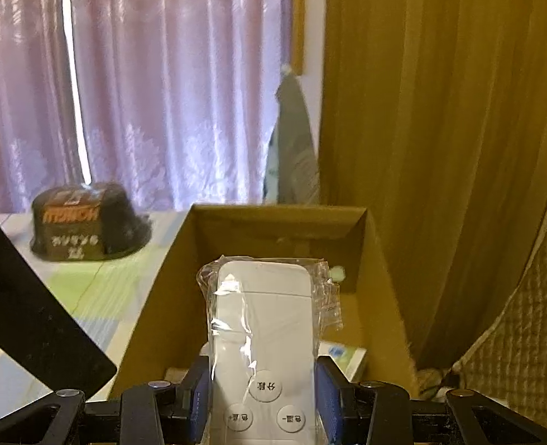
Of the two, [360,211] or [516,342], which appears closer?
[360,211]

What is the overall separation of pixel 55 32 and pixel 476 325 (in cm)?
163.2

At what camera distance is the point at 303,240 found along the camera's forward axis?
49.7cm

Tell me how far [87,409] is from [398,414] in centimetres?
7.0

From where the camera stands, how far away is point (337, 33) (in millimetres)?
596

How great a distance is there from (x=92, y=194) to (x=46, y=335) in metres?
0.480

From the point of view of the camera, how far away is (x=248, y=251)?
510 mm

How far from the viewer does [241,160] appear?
155.9 centimetres

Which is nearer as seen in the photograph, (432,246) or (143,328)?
(143,328)

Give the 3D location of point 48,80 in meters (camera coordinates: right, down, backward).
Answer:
(-0.845, -0.562, -1.363)

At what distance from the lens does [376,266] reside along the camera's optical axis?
41.4 cm

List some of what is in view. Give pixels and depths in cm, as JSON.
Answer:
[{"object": "cardboard box", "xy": [277, 226], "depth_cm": 48.9}, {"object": "wrapped white remote", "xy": [263, 321], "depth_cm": 14.4}]

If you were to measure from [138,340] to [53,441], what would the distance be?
262mm

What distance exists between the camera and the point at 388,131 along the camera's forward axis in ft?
2.206

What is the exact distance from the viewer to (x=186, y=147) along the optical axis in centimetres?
154.8

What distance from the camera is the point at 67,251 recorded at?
591mm

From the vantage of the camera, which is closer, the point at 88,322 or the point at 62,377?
the point at 62,377

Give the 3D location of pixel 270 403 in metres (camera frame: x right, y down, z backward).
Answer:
(-0.001, 0.059, -0.127)
